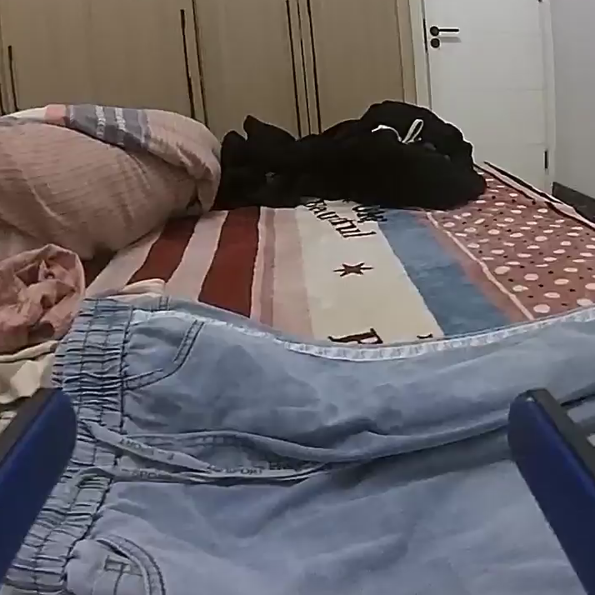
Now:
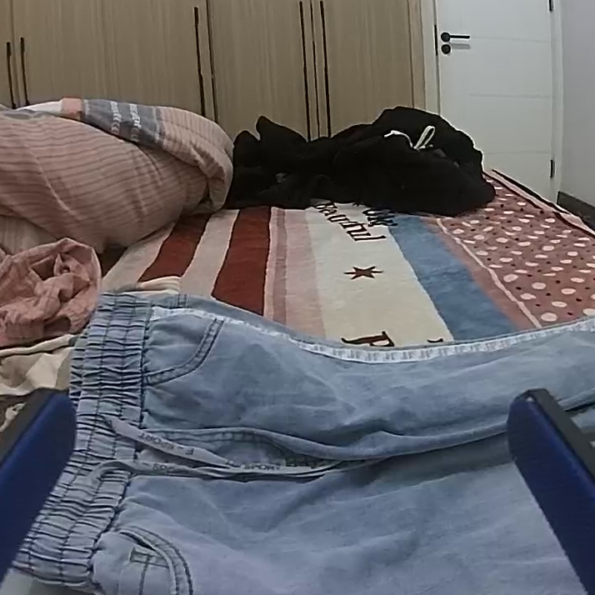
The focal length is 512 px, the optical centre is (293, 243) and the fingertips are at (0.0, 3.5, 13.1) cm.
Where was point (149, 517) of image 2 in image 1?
[128, 524]
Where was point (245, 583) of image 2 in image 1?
[223, 592]
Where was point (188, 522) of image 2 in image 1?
[169, 529]
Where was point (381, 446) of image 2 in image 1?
[366, 447]
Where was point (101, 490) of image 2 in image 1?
[79, 497]
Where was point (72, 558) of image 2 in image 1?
[46, 567]
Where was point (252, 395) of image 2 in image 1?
[234, 398]
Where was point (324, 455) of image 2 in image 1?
[308, 457]
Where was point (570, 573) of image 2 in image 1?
[566, 576]
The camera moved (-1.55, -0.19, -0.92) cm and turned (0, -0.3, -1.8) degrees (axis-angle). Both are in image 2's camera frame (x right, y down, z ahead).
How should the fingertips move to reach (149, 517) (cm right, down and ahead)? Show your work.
Match in image 1: (128, 524)
Lens distortion: too large to triangulate
Depth ≈ 26.8 cm
Right of the camera ≈ -8.7 cm
Down from the camera ≈ 16.5 cm
From the fingertips = (right, down, depth) - fingertips = (-8.7, 16.5, 26.8) - (0.0, 3.5, 13.1) = (-8.7, 13.0, 13.7) cm
Would closing now pinch that exact spot? no
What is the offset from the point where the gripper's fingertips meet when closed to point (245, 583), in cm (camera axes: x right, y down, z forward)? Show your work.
Match in image 1: (223, 592)
Lens distortion: too large to triangulate
Depth ≈ 21.5 cm
Right of the camera ≈ -2.4 cm
Down from the camera ≈ 17.1 cm
From the fingertips = (right, down, depth) - fingertips = (-2.4, 17.1, 21.5) - (0.0, 3.5, 13.1) = (-2.4, 13.6, 8.4) cm
Would closing now pinch that exact spot? no
